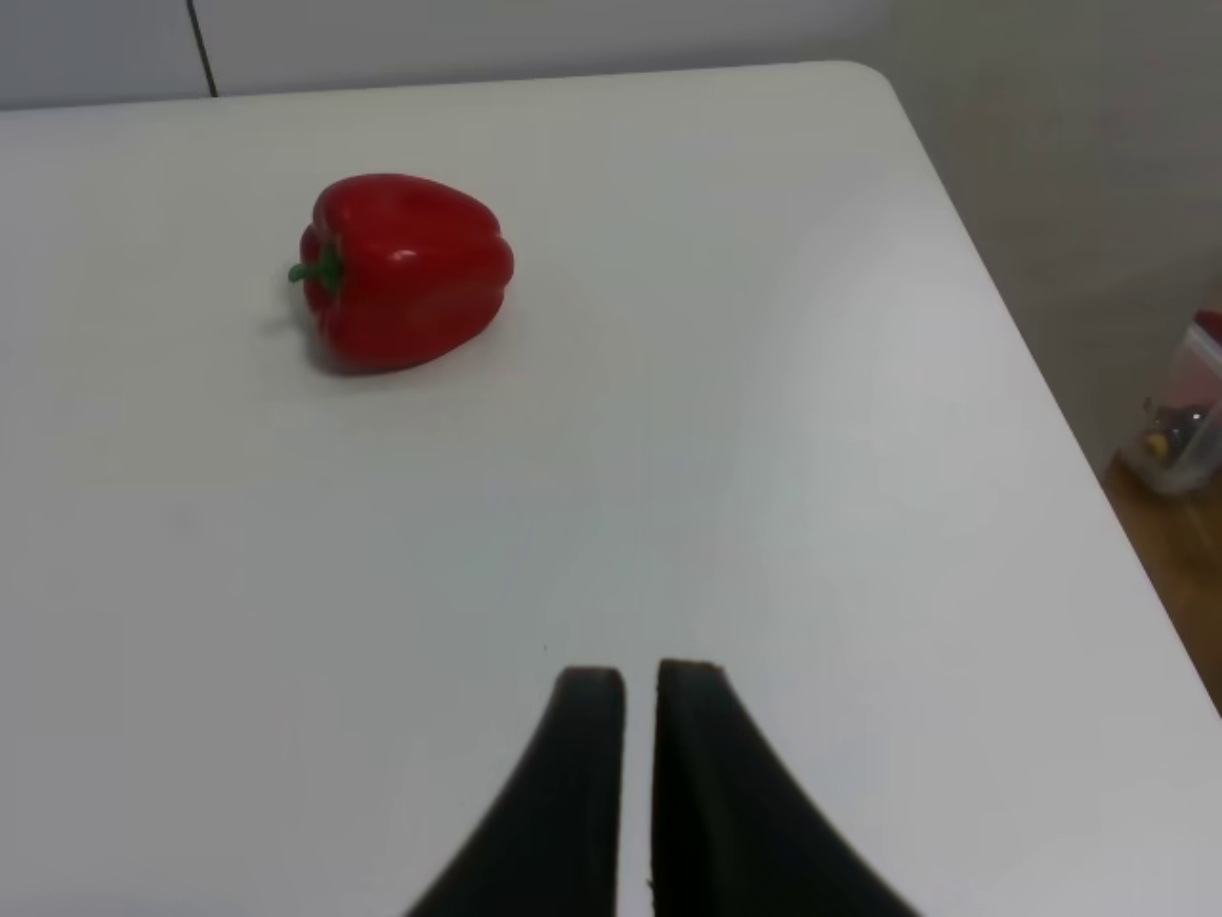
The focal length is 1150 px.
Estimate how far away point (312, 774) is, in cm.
40.2
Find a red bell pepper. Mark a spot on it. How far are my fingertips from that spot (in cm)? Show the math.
Where the fingertips would meet: at (651, 761), depth ≈ 12.0 cm
Red bell pepper: at (405, 268), depth ≈ 48.3 cm
Forward = object depth − fingertip depth = 48.3 − 12.0 = 36.3 cm
Right of the fingertips ≈ -8.9 cm
Down from the fingertips ≈ -11.4 cm
Total distance = √(forward² + right² + down²) = √(36.3² + (-8.9)² + (-11.4)²) = 39.1 cm
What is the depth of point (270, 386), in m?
0.517
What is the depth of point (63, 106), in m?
0.642
